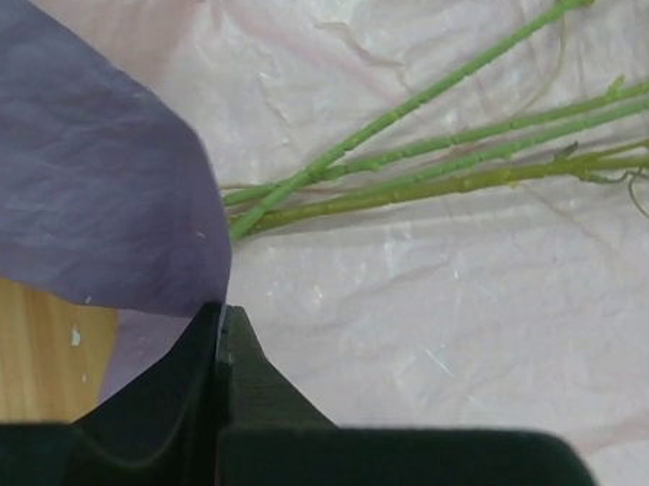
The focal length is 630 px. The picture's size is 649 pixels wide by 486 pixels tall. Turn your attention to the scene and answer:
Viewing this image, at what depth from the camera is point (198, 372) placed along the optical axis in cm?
9.8

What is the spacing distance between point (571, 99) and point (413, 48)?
0.08m

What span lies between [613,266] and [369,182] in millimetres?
124

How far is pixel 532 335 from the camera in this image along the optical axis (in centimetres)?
28.5

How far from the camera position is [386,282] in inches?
10.42

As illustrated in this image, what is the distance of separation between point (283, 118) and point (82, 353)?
4.82 inches

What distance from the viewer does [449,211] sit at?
0.909ft

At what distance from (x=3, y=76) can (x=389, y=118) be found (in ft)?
0.52

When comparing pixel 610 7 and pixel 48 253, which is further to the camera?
pixel 610 7

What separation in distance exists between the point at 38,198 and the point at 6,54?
0.135ft

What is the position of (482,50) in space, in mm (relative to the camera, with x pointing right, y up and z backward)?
(69, 86, -288)

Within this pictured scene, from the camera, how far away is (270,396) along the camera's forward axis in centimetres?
8.9

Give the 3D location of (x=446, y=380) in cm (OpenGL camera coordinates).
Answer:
(5.0, -5.8, -26.9)

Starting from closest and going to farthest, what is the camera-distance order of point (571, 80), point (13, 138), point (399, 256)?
point (13, 138) < point (399, 256) < point (571, 80)

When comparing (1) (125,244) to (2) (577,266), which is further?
(2) (577,266)

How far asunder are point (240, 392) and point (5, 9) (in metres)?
0.14

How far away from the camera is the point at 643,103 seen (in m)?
0.31

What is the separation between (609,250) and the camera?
302 mm

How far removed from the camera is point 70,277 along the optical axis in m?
0.18

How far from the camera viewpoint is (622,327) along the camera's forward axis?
300 millimetres

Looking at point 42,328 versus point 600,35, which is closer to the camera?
point 42,328

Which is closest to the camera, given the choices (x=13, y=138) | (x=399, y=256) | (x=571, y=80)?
(x=13, y=138)

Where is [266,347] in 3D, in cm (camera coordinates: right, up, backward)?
(-2.3, -4.1, -24.6)
